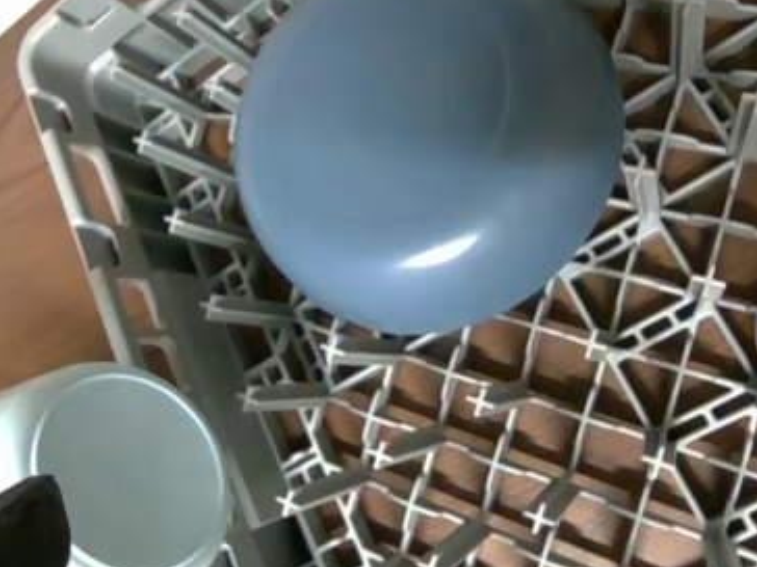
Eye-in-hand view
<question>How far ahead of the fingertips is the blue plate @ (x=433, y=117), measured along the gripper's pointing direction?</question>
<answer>approx. 0.224 meters</answer>
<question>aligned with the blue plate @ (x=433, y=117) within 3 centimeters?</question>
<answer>yes</answer>
